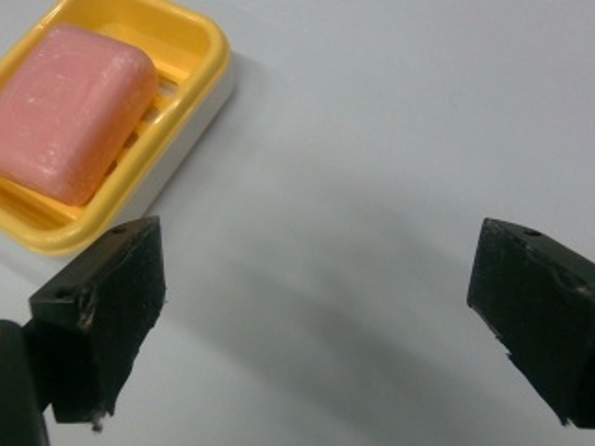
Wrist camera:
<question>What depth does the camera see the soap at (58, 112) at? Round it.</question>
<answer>16 centimetres.</answer>
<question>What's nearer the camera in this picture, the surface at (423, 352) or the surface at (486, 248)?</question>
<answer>The surface at (486, 248).</answer>
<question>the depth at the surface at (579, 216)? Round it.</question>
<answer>19 centimetres.</answer>
